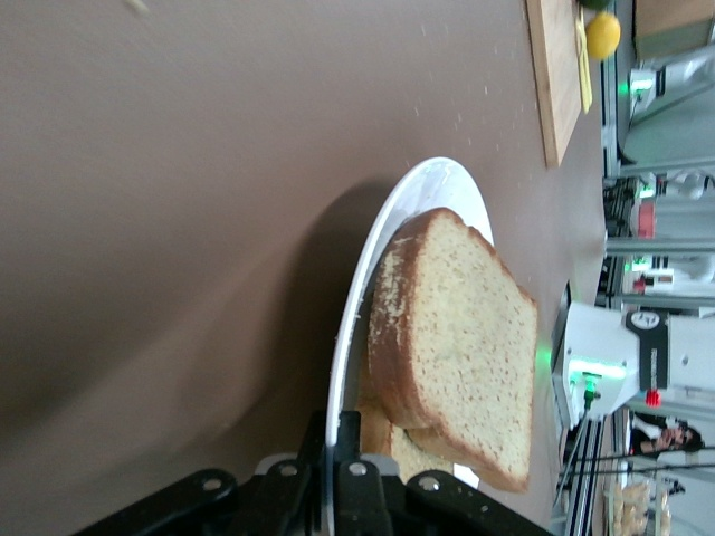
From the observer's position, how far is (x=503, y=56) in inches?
17.45

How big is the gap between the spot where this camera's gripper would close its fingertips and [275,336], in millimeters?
50

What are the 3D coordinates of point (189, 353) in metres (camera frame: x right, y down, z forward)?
(-0.061, 0.029, 0.154)

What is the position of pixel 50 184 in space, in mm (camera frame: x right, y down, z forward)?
(-85, -24, 118)

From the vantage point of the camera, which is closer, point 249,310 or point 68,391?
point 68,391

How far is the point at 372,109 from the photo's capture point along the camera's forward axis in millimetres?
246

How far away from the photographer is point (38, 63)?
115mm

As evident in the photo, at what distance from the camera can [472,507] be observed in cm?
9.9

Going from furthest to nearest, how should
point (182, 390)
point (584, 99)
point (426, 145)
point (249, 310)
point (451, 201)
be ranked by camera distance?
1. point (584, 99)
2. point (426, 145)
3. point (451, 201)
4. point (249, 310)
5. point (182, 390)

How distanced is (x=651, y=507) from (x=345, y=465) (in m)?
1.816

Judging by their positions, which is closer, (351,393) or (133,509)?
(133,509)

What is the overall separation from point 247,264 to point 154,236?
0.040 m

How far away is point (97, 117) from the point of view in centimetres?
12.8

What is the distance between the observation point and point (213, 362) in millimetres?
163

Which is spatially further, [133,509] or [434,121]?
[434,121]

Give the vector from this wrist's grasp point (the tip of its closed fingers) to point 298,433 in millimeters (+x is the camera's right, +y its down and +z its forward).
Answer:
(-19, 13, 36)

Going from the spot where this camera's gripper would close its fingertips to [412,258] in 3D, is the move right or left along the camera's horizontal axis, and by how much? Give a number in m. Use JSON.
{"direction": "right", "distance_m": 0.030}

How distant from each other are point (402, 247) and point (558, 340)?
64.6 centimetres

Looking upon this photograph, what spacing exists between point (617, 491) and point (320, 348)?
1.733 meters

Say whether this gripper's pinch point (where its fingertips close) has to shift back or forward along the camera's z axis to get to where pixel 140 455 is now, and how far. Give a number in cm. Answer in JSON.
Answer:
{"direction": "back", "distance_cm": 2.5}

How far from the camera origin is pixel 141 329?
0.139 m

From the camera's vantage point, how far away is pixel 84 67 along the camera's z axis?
0.124 m

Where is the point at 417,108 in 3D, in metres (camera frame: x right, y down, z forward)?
(0.038, -0.111, 0.291)

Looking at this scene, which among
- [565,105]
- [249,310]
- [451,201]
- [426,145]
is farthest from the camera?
[565,105]

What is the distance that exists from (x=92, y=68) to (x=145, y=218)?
4.6cm

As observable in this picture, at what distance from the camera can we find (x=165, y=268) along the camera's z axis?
5.77 inches

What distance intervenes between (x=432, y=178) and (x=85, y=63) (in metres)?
0.139
